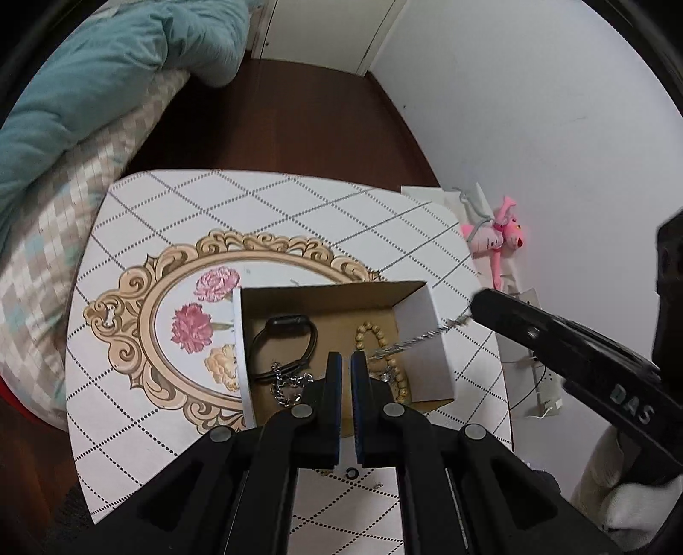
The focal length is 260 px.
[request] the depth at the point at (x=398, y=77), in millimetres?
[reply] Close to 1272 millimetres.
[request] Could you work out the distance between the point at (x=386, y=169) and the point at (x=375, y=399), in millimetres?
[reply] approx 1250 millimetres
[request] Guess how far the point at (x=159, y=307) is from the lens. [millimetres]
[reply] Estimated at 213 millimetres.
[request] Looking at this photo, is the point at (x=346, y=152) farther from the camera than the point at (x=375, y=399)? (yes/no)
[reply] yes
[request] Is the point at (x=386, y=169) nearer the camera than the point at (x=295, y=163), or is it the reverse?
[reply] The point at (x=295, y=163) is closest.
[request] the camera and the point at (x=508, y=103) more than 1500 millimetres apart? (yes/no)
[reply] no
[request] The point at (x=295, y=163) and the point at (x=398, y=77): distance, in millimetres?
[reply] Around 1087 millimetres.
